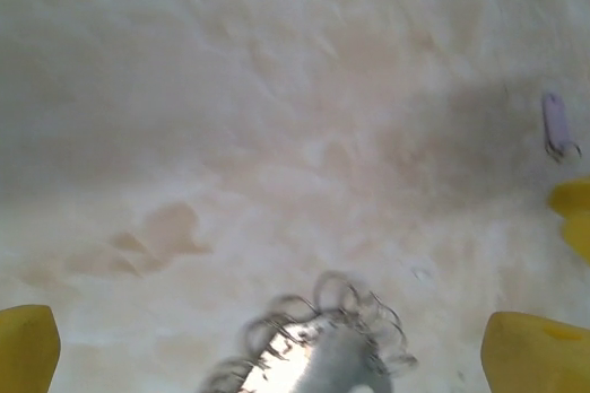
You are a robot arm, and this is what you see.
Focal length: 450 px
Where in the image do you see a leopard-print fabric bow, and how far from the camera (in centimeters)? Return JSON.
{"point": null, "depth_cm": null}
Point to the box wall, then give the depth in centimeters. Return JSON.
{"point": null, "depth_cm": null}
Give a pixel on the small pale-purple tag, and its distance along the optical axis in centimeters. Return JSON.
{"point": [556, 123], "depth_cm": 36}
